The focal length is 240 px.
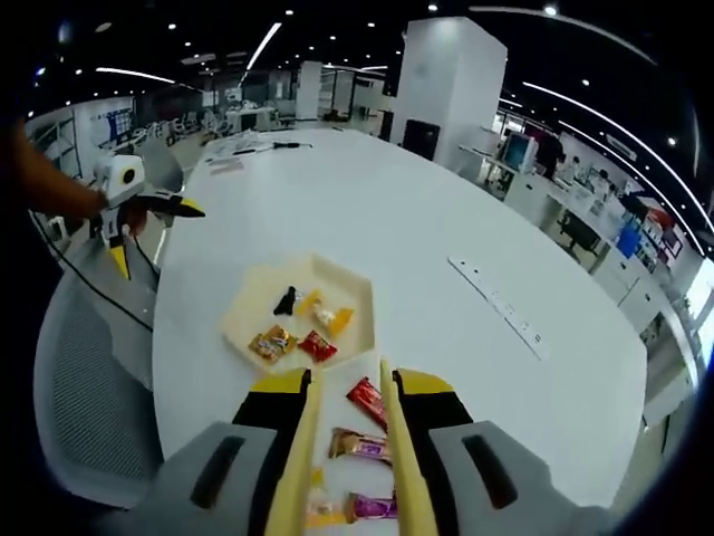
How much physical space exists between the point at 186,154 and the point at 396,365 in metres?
5.364

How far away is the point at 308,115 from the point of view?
16.833 ft

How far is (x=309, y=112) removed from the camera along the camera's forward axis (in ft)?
16.667

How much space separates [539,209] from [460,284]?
2.006 metres

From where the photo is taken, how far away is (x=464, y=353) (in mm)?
314

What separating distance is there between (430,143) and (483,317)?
2.678 m

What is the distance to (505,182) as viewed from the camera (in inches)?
105.62

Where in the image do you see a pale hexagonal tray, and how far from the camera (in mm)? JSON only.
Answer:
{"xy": [251, 293], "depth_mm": 333}

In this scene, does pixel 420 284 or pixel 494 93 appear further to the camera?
pixel 494 93

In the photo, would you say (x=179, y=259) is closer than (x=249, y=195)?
Yes

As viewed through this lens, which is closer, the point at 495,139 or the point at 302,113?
the point at 495,139

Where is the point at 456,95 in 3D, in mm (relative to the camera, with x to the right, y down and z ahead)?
(1194, -2019, 2002)

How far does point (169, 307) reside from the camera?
0.304m

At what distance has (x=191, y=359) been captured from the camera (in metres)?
0.251

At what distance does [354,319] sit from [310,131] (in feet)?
5.522

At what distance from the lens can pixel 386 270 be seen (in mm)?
437

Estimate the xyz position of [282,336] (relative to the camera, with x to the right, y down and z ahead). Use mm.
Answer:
(-93, 88, 289)

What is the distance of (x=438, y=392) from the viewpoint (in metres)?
0.081
